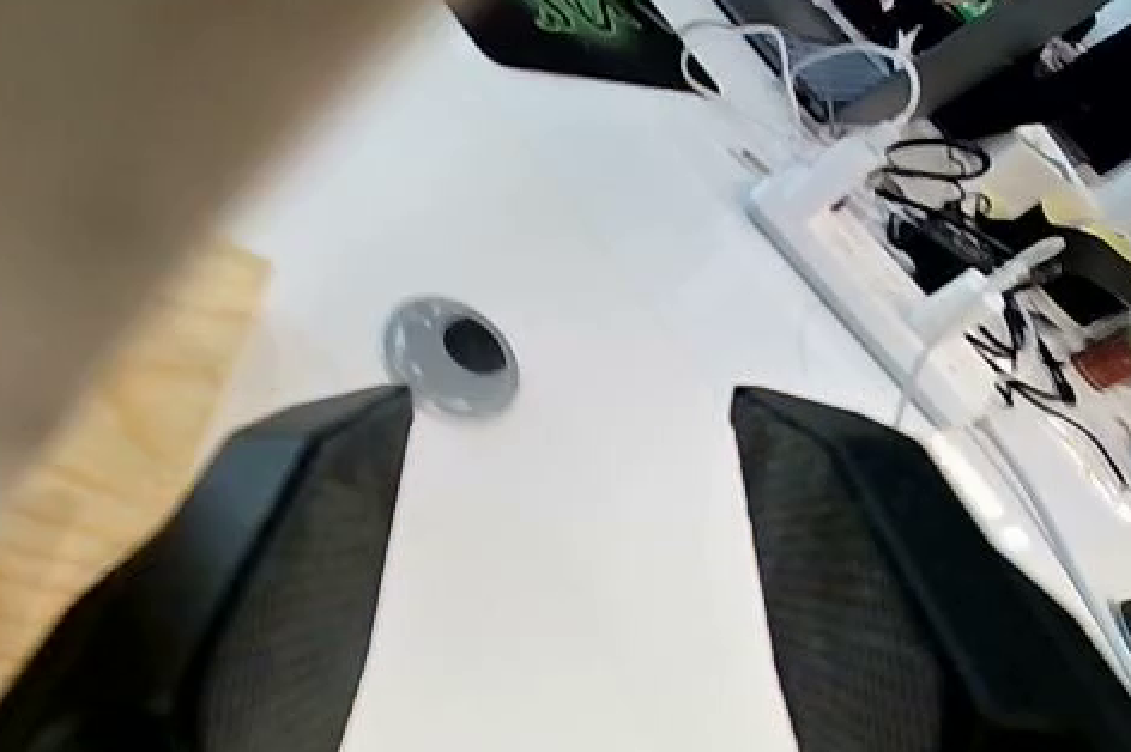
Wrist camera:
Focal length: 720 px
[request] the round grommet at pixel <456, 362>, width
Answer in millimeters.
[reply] 53
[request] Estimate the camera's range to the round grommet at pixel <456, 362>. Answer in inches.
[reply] 10.8
